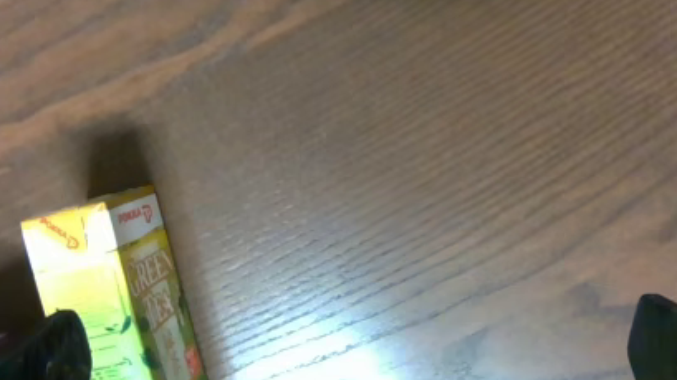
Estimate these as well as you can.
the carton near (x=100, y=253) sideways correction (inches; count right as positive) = -4.0
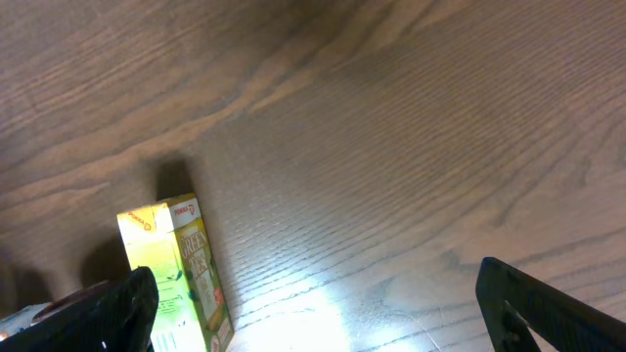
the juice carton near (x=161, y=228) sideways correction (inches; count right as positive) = -4.1
